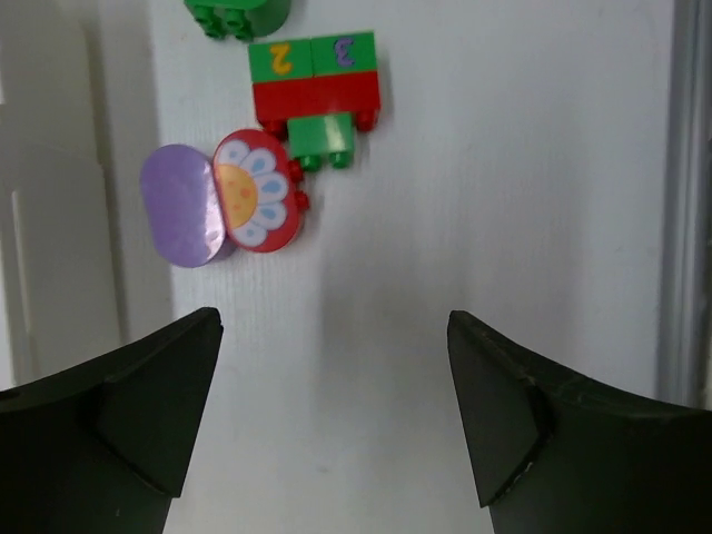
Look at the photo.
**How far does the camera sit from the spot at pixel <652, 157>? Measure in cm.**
25 cm

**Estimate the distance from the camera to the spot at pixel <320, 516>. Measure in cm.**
27 cm

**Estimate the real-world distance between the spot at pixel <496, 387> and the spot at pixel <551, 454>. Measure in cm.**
3 cm

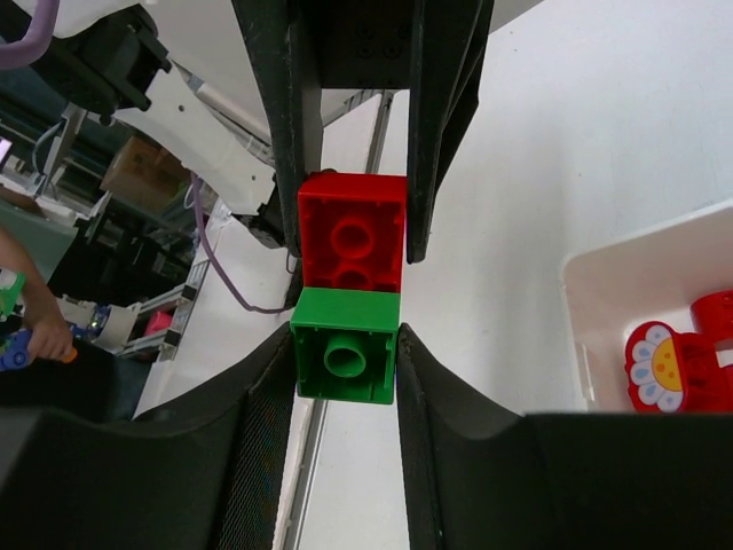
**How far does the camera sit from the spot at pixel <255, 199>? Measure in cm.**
56 cm

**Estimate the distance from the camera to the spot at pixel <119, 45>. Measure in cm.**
38 cm

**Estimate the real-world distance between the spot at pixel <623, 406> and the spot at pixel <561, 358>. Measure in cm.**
8 cm

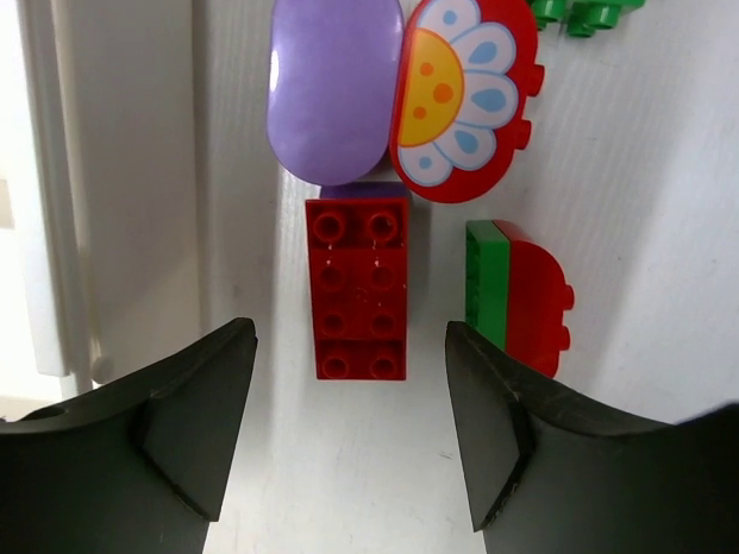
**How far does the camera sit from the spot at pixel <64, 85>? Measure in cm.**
10 cm

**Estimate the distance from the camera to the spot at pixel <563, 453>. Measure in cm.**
6 cm

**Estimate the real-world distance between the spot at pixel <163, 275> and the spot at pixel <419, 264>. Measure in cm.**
10 cm

